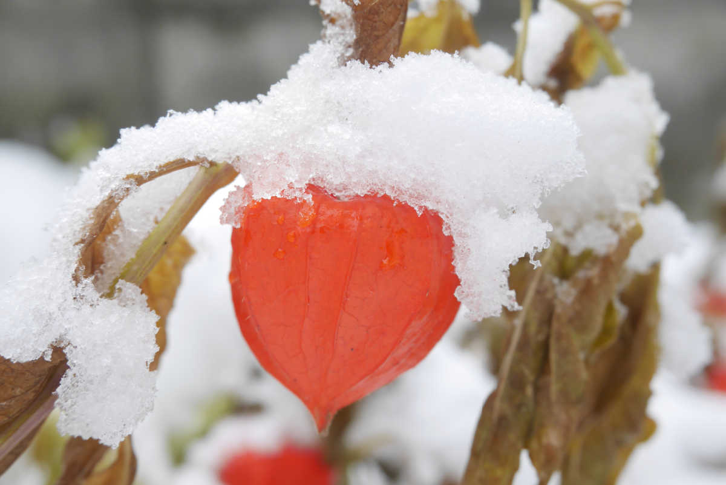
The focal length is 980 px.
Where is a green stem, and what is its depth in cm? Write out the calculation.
Pixel: (174, 221)
Endpoints: (109, 297), (225, 163)
Size in pixels = √((225 - 109)² + (297 - 163)²) = 177 px
Real size ≈ 3.2 cm
Depth = focal length × real size / size in pixels = 980 × 3.2 / 177 = 17.7 cm
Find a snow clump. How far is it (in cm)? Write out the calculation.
Pixel: (608, 161)
Endpoints: (578, 254), (637, 72)
Size in pixels = √((637 - 578)² + (254 - 72)²) = 191 px
Real size ≈ 4.3 cm
Depth = focal length × real size / size in pixels = 980 × 4.3 / 191 = 22.1 cm
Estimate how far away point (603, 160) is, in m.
0.221
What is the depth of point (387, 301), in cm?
17.6
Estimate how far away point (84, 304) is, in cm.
17.5
